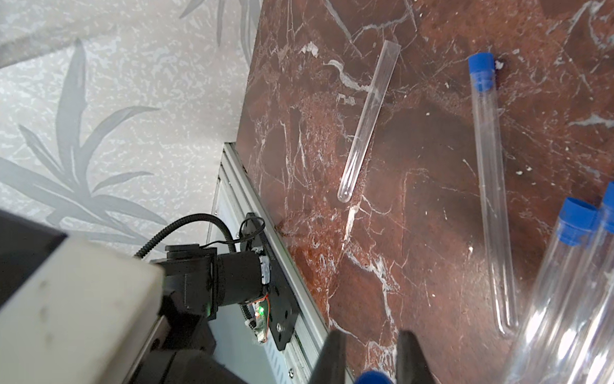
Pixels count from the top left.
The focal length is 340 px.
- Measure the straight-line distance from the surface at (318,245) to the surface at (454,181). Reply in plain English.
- The actual distance between the surface at (318,245) and the surface at (454,181) is close to 8.0 inches.
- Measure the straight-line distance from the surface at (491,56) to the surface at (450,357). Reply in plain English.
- The actual distance between the surface at (491,56) and the surface at (450,357) is close to 7.5 inches.
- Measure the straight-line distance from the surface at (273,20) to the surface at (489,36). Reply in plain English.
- The actual distance between the surface at (273,20) and the surface at (489,36) is close to 15.6 inches.
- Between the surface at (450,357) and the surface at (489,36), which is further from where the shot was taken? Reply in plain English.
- Of the surface at (489,36) and the surface at (450,357), the one with the larger depth is the surface at (450,357).
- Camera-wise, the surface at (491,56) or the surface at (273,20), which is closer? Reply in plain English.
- The nearer to the camera, of the surface at (491,56) and the surface at (273,20), is the surface at (491,56).
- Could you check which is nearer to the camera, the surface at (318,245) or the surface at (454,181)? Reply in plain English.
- In this photo, of the surface at (318,245) and the surface at (454,181), the one closer to the camera is the surface at (454,181).
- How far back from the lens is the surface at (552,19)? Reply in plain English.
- In camera coordinates, the surface at (552,19) has a depth of 6.5 inches.
